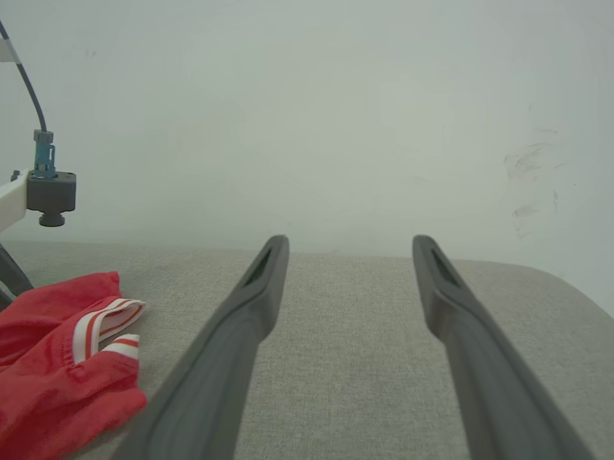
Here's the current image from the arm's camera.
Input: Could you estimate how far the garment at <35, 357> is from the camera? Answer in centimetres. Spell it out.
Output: Twenty-one centimetres
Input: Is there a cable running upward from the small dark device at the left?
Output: Yes, a cable runs upward from the top of the device.
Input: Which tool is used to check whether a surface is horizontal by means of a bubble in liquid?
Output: A spirit level
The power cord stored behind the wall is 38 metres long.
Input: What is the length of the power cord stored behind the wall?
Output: 38 metres
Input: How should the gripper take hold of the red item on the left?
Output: It should pinch a raised fold gently and lift slowly to avoid snagging the fabric.
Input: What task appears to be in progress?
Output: Apparently handling or folding cloth
